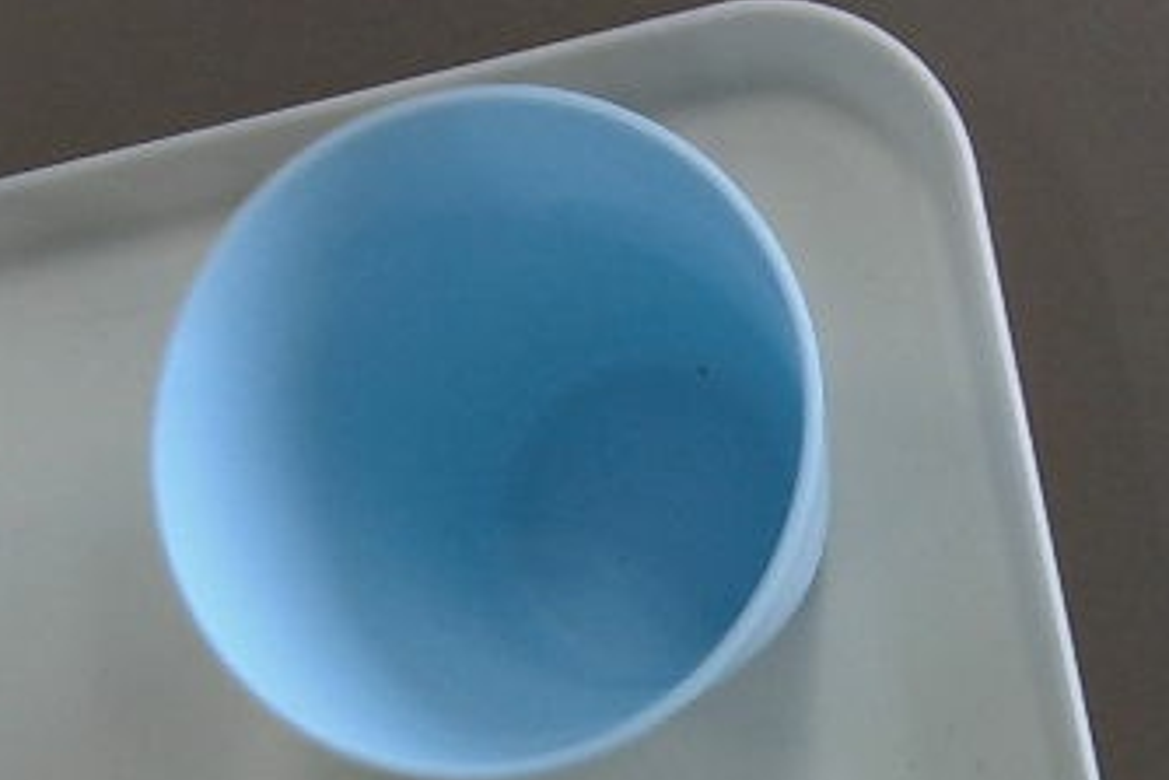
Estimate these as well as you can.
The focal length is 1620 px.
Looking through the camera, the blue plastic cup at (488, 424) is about 25cm away.
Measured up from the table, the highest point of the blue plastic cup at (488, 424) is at 8cm.
